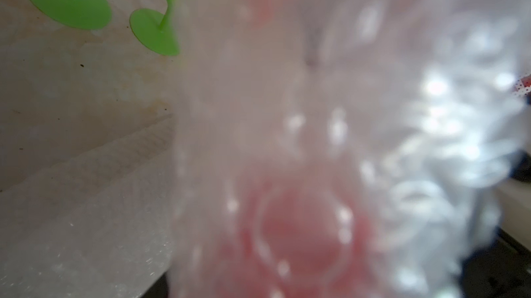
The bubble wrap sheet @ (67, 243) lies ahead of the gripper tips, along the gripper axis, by 6.6 centimetres.
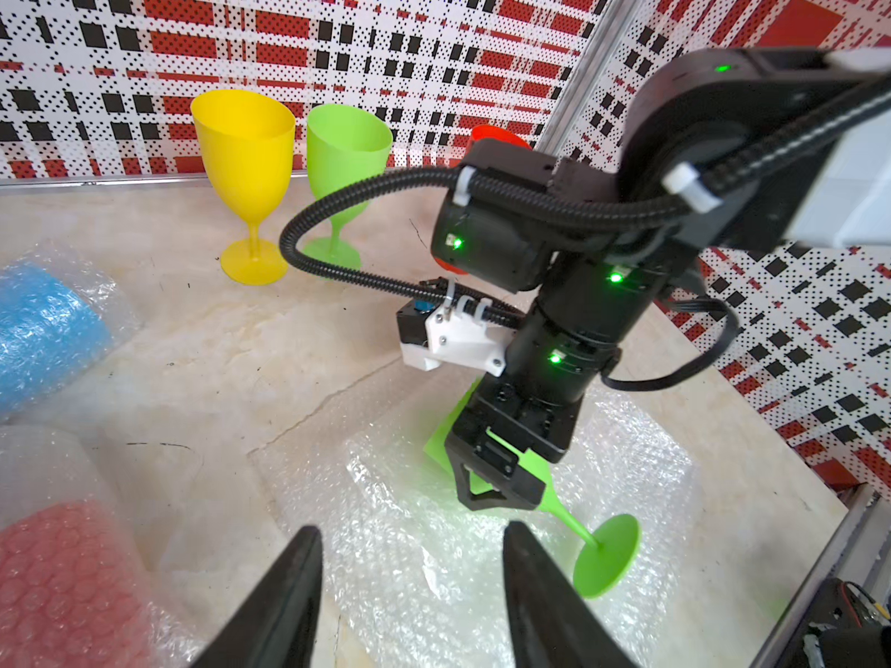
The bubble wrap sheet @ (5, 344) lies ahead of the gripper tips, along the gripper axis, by 16.2 centimetres.
